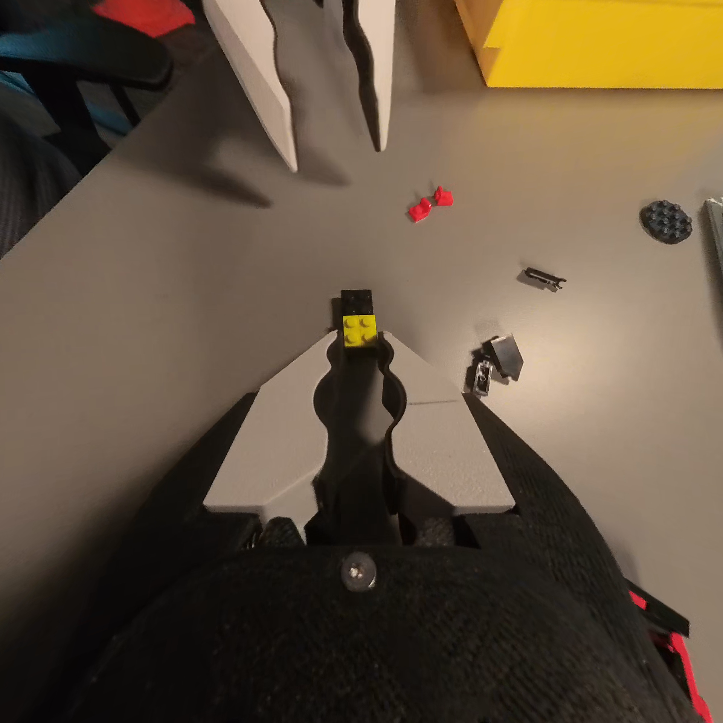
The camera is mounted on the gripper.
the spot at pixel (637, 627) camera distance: 5 cm
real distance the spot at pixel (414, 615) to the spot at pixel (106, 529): 14 cm
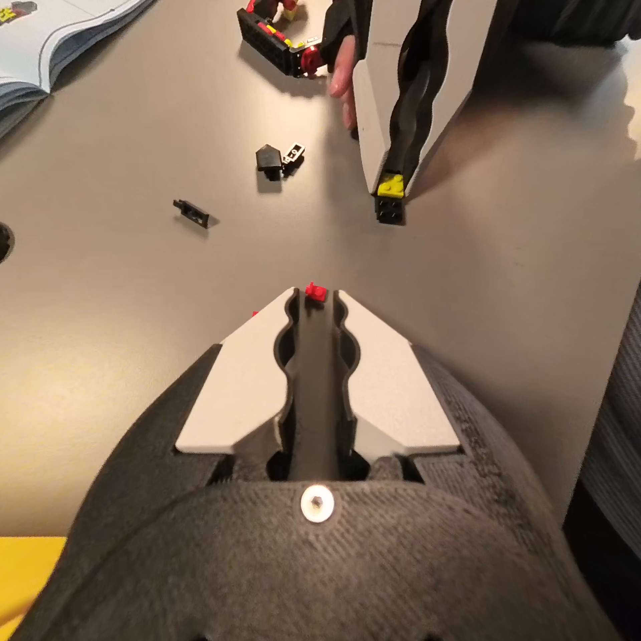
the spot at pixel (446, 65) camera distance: 15 cm
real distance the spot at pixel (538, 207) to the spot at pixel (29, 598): 31 cm
